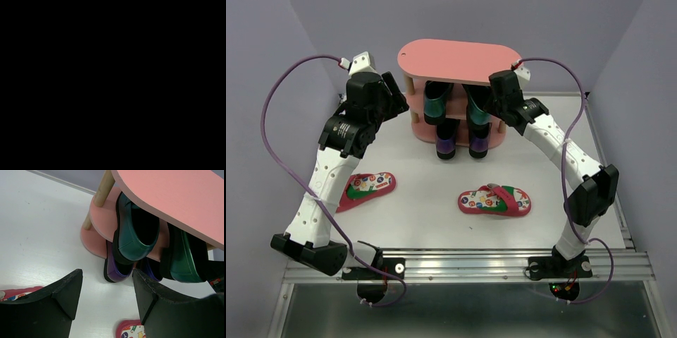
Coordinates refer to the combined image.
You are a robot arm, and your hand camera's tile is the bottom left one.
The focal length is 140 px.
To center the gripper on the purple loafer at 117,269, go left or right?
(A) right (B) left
A

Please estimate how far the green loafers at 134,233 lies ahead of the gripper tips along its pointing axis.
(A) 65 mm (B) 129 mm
B

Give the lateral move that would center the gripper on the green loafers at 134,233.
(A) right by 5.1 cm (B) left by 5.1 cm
A

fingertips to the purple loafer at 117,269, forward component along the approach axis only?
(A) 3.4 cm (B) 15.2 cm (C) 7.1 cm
B

